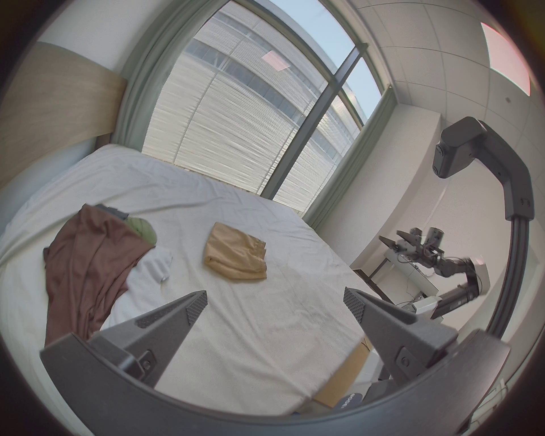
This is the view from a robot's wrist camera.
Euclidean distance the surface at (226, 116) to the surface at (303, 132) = 83 cm
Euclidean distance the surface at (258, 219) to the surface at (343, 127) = 176 cm
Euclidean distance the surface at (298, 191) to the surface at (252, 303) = 166 cm
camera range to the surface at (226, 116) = 110 cm
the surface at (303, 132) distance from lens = 147 cm
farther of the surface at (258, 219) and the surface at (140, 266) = the surface at (258, 219)
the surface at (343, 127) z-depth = 168 cm
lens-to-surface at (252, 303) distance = 42 cm
